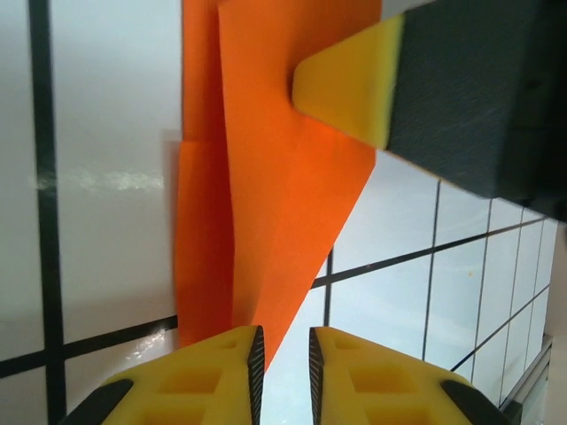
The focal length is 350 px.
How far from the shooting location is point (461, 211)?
240 mm

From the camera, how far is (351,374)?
6.8cm

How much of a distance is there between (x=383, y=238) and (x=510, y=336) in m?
0.309

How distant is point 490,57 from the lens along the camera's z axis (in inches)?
3.39

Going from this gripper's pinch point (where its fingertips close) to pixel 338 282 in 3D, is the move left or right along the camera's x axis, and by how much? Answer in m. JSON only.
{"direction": "right", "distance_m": 0.024}

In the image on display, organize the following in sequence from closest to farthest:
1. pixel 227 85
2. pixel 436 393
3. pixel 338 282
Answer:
pixel 436 393 → pixel 227 85 → pixel 338 282

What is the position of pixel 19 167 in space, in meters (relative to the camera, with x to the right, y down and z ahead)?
(-0.056, -0.010, 0.074)

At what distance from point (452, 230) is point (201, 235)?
189 mm

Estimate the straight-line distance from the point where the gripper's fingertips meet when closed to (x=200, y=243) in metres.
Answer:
0.038

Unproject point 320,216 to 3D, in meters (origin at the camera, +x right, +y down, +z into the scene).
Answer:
(0.015, 0.001, 0.139)

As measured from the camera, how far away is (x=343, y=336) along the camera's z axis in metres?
0.082

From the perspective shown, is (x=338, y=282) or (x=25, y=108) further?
(x=338, y=282)

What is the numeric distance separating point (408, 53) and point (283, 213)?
0.210 ft

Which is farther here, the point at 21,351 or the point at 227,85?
the point at 227,85

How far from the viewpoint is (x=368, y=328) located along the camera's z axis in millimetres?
176

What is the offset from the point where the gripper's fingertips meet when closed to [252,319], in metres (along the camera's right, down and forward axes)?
(-0.011, 0.002, 0.028)

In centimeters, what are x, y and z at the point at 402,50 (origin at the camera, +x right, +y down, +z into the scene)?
(3.1, -4.3, 9.0)

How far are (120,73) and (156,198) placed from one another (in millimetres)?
32

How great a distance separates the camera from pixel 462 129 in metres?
0.093

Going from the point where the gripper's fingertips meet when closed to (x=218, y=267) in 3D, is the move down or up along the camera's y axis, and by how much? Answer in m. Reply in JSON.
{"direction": "up", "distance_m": 0.018}

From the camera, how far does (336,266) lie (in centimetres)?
15.2

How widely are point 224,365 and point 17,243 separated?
52mm

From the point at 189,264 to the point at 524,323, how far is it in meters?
0.464

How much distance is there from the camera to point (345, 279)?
15.8 cm

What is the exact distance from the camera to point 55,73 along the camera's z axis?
76 millimetres

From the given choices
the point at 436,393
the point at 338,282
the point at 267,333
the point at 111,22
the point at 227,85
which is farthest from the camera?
the point at 338,282

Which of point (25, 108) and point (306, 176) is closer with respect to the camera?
point (25, 108)
